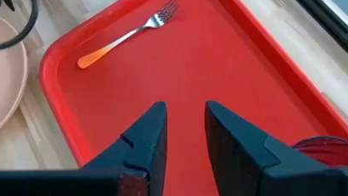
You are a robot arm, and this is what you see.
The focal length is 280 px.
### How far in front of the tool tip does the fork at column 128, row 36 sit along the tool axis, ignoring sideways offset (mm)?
Roughly 371 mm ahead of the tips.

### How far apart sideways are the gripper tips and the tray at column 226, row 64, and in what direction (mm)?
Roughly 92 mm right.

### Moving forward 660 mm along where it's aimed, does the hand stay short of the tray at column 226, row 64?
No.

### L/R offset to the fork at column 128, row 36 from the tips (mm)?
Just about 71 mm left.

